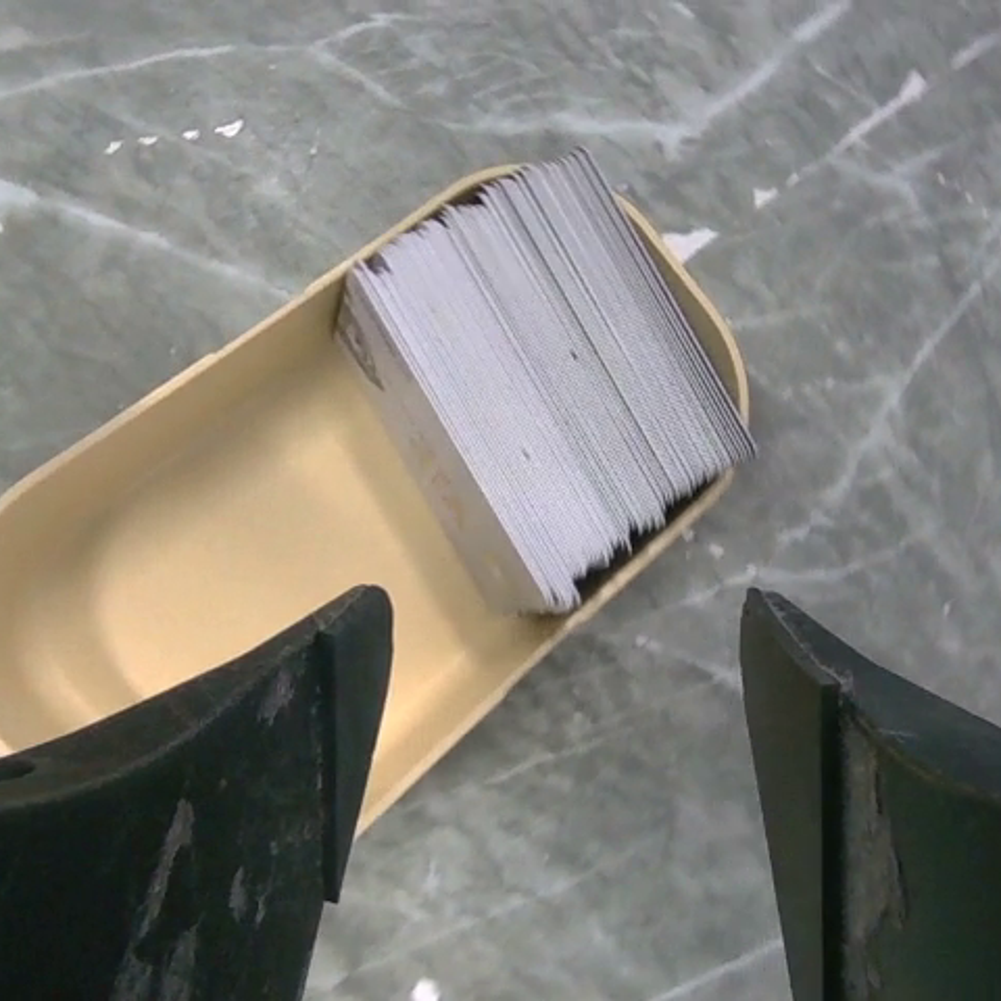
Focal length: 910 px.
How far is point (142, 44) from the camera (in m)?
0.244
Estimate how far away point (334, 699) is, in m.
0.120
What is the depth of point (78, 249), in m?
0.232
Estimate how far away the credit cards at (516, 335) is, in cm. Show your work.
Physical span ≈ 8.6 cm
Endpoints: (443, 208), (633, 539)
Span in pixels = √((633 − 443)² + (539 − 208)²) = 382 px
Distance from the camera = focal length × physical span ÷ span in pixels = 910 × 8.6 ÷ 382 = 20.5 cm
